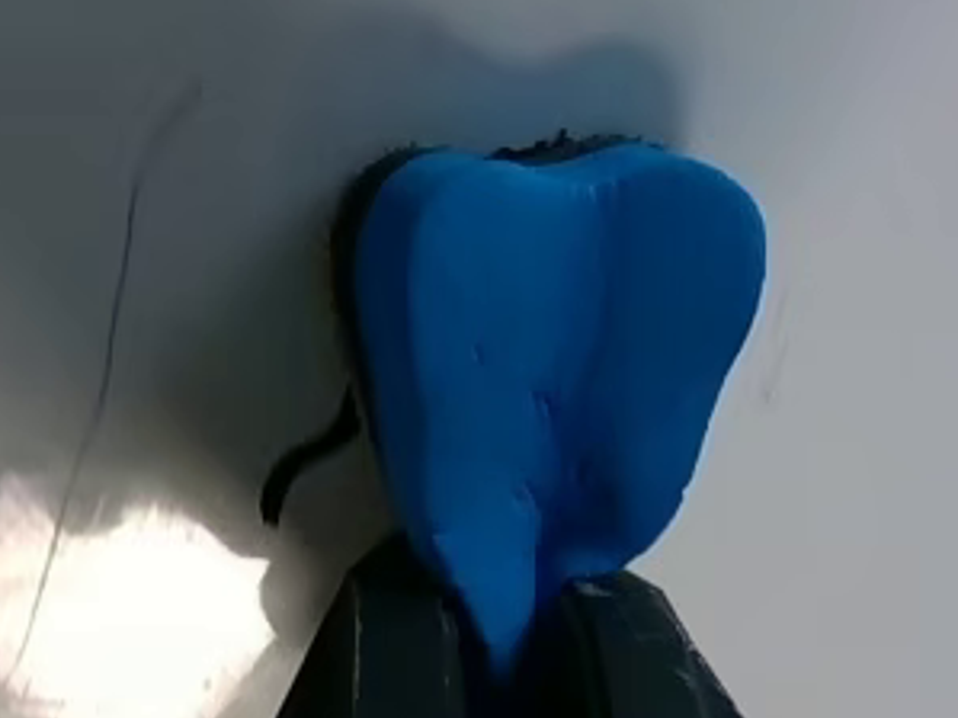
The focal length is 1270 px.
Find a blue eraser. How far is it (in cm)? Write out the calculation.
Location: (555, 363)
Opposite edges: (370, 424), (715, 396)
Span in the image = √((715 − 370)² + (424 − 396)²) = 346 px
Physical span ≈ 3.0 cm
Distance = focal length × physical span / span in the image = 1270 × 3.0 / 346 = 11.0 cm
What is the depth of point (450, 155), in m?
0.099
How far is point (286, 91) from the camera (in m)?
0.109
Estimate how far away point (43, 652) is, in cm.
13.3
